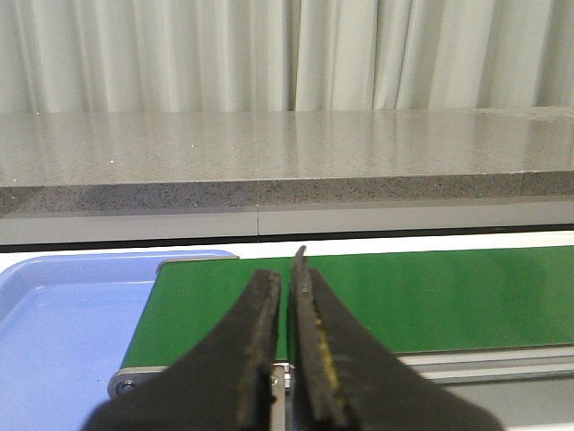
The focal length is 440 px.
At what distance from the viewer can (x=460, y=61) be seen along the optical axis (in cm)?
121.0

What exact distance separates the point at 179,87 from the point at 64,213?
0.656 m

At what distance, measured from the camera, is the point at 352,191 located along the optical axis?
2.031 feet

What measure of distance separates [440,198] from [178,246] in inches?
15.06

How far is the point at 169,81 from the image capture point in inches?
45.34

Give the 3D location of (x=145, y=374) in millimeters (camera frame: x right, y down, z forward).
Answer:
(-95, 120, 298)

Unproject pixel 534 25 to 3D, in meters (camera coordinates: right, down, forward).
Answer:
(0.653, -0.450, 1.176)

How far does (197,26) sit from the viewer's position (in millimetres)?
1124

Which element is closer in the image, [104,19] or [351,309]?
[351,309]

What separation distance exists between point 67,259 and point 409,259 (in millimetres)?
387

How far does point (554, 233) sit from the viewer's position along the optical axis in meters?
0.651

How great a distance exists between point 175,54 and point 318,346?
3.811ft

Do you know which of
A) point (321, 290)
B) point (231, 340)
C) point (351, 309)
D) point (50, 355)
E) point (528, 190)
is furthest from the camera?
point (528, 190)

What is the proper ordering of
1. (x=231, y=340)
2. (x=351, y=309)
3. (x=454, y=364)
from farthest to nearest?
(x=351, y=309) → (x=454, y=364) → (x=231, y=340)

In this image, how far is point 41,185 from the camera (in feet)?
1.901

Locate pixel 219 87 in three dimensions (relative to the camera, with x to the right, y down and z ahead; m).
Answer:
(-0.181, -0.285, 1.163)

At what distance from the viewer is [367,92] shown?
1.192 m

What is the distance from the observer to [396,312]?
0.353 meters

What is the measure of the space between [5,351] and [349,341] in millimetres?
442

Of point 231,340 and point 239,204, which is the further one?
point 239,204

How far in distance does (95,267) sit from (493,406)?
42.9 centimetres

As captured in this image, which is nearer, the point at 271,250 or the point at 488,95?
the point at 271,250

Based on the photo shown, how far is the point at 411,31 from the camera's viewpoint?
3.755 ft
